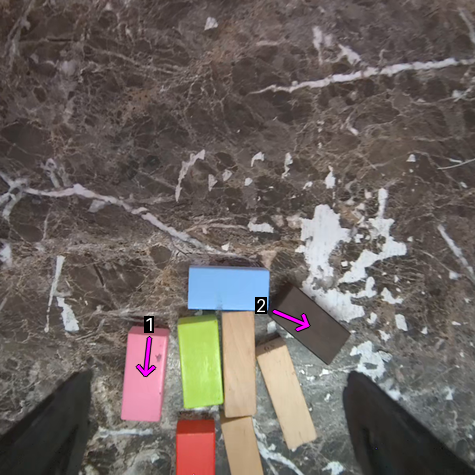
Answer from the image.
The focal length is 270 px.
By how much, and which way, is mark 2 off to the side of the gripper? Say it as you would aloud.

Seven centimetres to the right

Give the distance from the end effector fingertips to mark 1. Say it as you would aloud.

Twelve centimetres

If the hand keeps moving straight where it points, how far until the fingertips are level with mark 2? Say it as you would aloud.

Nine centimetres

